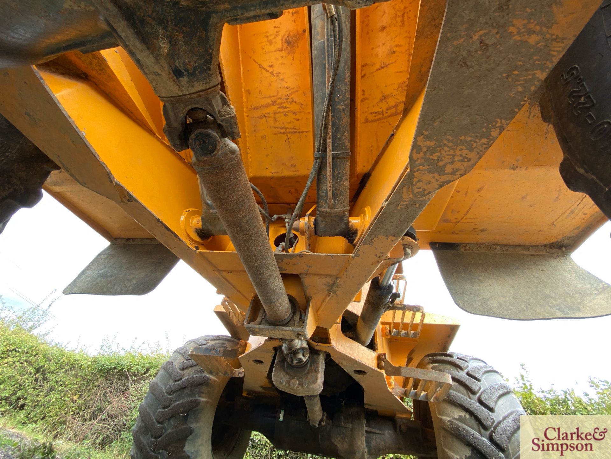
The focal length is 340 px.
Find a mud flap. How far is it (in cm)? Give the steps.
Pixel: (124, 269)
Endpoints: (63, 290), (173, 254)
Size in pixels = sqrt((173 - 63)^2 + (290 - 254)^2) = 116 px
Physical size ≈ 59.6 cm
Distance = focal length * physical size / size in pixels = 340 * 59.6 / 116 = 174.7 cm
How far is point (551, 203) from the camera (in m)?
1.424
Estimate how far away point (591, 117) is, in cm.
77.7
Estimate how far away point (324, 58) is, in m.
1.227
